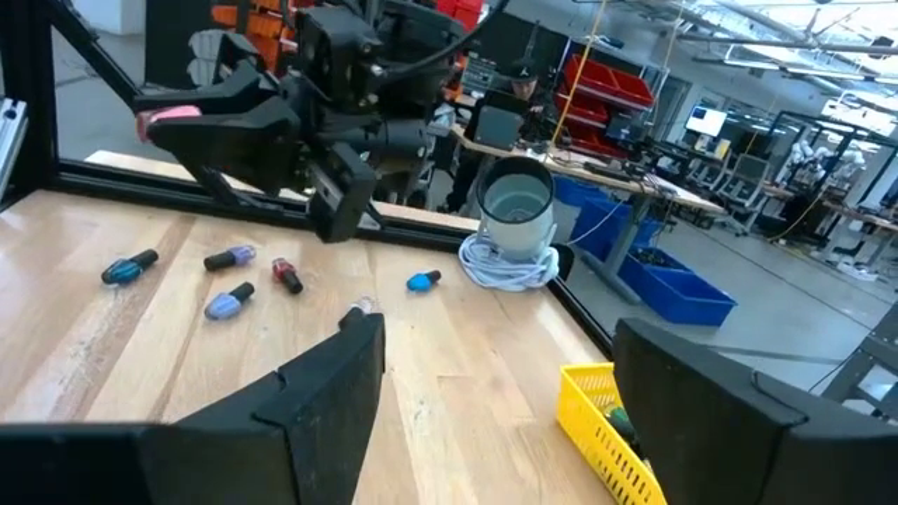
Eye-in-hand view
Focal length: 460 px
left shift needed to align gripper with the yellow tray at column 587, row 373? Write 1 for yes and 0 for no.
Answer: 0
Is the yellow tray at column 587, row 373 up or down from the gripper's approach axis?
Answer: Down.
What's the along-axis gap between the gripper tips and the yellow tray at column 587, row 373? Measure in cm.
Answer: 29.6 cm.
